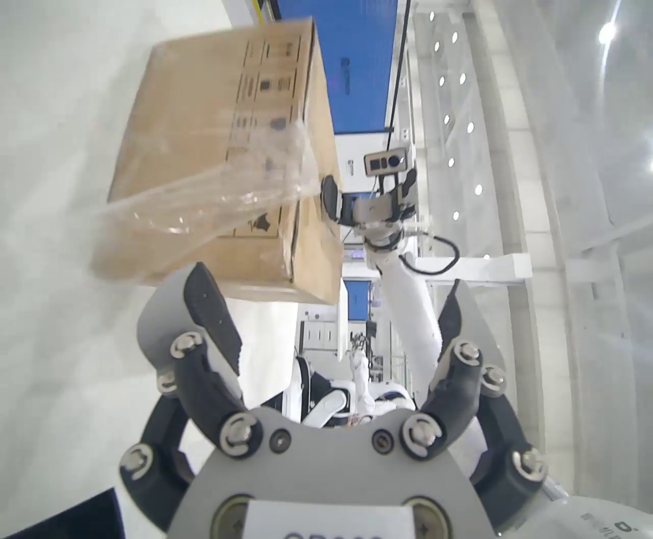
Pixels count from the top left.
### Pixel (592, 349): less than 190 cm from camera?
No

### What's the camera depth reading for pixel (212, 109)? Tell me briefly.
About 19.4 cm from the camera.

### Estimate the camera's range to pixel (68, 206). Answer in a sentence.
Its depth is about 16.4 cm.

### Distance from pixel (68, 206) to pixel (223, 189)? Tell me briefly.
About 11.3 cm.

